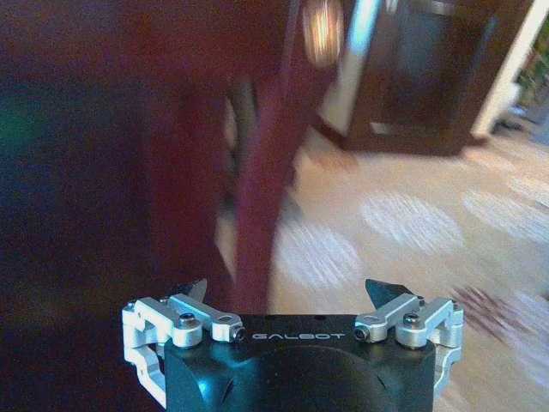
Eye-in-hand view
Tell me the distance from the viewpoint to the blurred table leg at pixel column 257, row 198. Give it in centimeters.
48.8 centimeters
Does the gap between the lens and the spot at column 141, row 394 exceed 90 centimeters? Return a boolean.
False
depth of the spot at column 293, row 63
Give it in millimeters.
330 millimeters
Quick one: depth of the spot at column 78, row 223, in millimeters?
778 millimeters
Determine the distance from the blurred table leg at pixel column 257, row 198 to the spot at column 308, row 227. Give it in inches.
32.8 inches
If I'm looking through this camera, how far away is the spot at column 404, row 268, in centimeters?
117.7 centimeters
